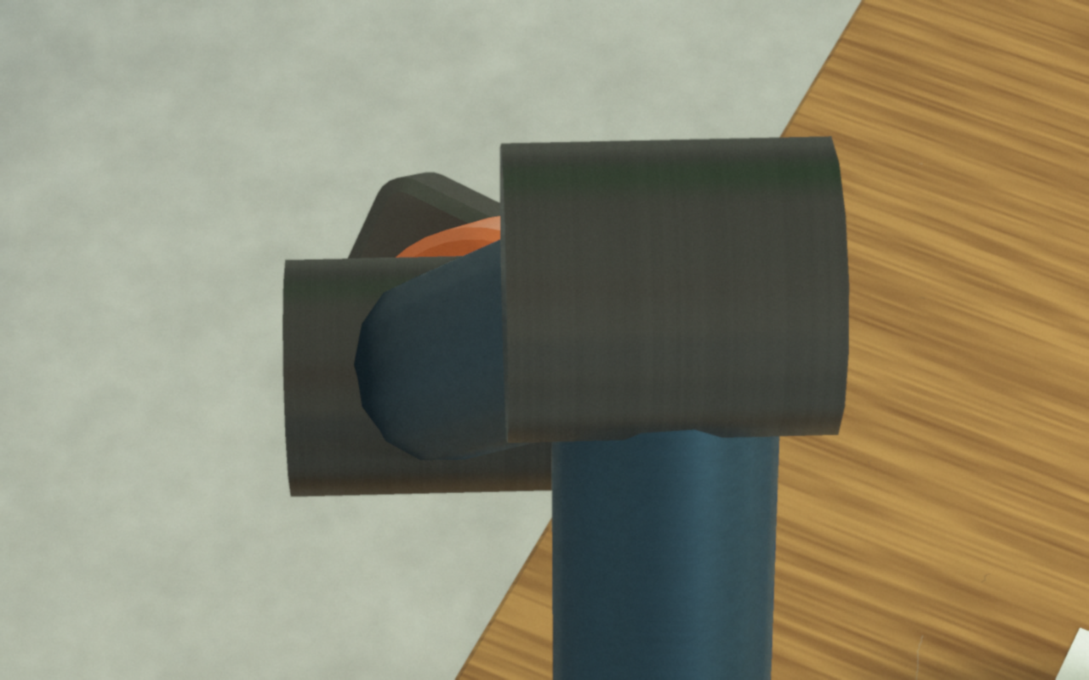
**Which sits further from the lens, the spot at pixel (181, 271) or the spot at pixel (324, 362)?**
spot at pixel (181, 271)

**What's the distance to the spot at pixel (494, 441) from the camera position? Give it in millimetres. Just the number.**
716

**what is distance of the spot at pixel (314, 179) to the camera
Give it in millimetres. Just the number.**
2489

**Measured from the camera, is the spot at pixel (815, 664) farther than the spot at pixel (764, 269)?**
Yes

**Estimate how far from the lens the spot at pixel (600, 423) is. Give it in millimetres. Just the number.**
614

**What's the straight distance from the spot at pixel (494, 441) over to the spot at pixel (314, 179)? Give it in millimetres. Just the number.**
1786

**Checking: how far is the spot at pixel (764, 269) from the spot at pixel (324, 362)? Give it in millimetres. Just the number.**
187

